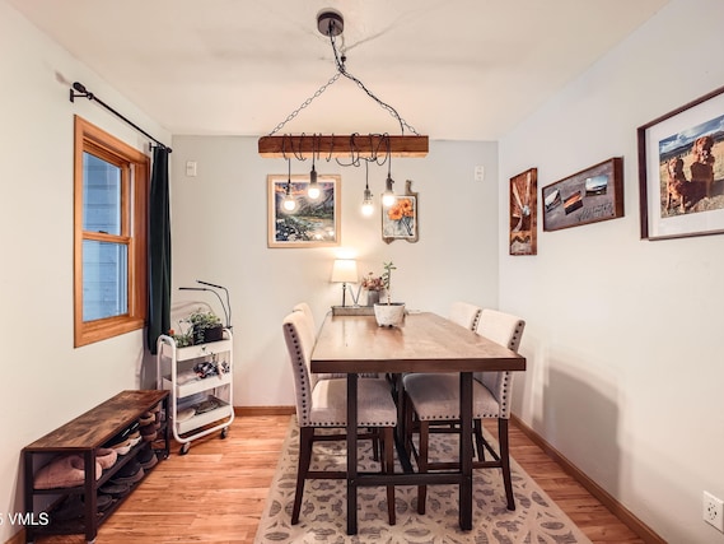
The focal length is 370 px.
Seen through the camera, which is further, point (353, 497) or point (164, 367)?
point (164, 367)

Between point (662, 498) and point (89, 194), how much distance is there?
11.9ft

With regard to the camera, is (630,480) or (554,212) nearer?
(630,480)

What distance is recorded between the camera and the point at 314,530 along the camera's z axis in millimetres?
1823

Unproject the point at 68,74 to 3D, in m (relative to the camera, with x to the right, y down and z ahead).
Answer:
(-1.63, -1.09, 2.03)

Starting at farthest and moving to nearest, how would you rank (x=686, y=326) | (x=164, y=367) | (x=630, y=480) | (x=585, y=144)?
(x=164, y=367) → (x=585, y=144) → (x=630, y=480) → (x=686, y=326)

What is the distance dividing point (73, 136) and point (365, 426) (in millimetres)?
2283

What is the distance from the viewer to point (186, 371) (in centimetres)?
309

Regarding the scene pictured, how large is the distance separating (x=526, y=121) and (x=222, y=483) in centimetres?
339

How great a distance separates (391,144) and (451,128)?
0.89 m

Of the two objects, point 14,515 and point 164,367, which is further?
point 164,367

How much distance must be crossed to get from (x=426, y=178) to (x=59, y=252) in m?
2.75

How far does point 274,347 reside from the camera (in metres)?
3.31

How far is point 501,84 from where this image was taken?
93.5 inches

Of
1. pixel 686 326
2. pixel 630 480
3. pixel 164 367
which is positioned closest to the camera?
pixel 686 326

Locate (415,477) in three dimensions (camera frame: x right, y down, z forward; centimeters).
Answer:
(26, 101, 180)

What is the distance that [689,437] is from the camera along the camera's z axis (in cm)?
155

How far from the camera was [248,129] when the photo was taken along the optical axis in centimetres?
312

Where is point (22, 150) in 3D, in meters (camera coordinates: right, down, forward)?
(-1.61, -0.57, 1.75)

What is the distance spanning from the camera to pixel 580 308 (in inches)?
88.2

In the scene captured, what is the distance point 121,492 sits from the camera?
2.05m

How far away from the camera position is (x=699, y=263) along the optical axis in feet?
4.93

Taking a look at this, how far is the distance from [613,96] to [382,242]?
194 cm
